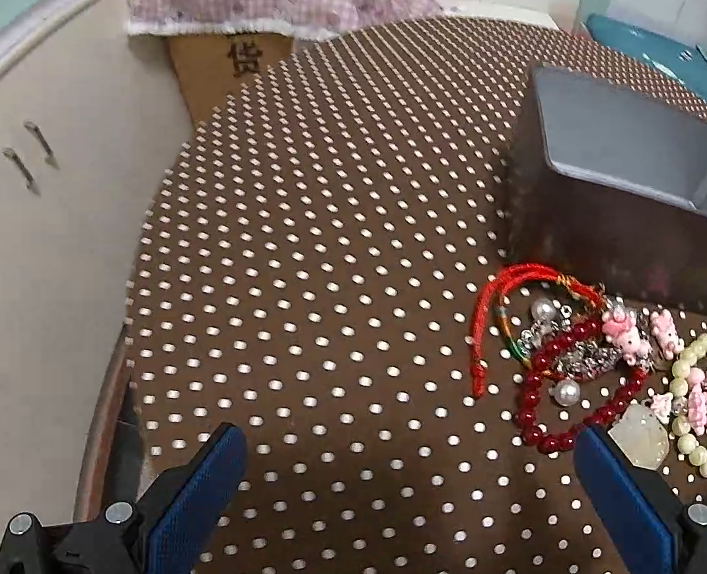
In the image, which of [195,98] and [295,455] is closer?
[295,455]

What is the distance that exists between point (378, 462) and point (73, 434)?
94.9 cm

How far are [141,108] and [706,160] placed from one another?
1.081m

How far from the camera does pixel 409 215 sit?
8.17 inches

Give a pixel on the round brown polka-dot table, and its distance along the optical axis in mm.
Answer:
[312, 285], 189 mm

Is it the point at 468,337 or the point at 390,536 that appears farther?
the point at 468,337

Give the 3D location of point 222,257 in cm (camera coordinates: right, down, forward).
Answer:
(-6.8, -1.5, 20.2)

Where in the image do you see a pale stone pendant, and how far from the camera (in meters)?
(643, 443), 0.125 meters

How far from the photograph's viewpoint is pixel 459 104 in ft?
0.860

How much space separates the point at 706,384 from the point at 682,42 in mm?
1764

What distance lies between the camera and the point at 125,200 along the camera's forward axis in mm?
886

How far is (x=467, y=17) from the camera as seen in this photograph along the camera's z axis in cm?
36.2

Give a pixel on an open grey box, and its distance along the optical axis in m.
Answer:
[630, 152], 0.193 m

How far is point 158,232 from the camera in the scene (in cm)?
21.7

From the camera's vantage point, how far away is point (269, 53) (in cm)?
85.7

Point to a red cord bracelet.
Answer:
[480, 326]

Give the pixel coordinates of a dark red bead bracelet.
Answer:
(583, 397)

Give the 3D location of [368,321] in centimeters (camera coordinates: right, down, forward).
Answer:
(0.6, 1.5, 17.7)

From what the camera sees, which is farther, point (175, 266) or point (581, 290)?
point (175, 266)

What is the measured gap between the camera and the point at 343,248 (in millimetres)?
199

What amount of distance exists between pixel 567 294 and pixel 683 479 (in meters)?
0.107

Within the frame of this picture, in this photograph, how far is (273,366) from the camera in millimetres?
168
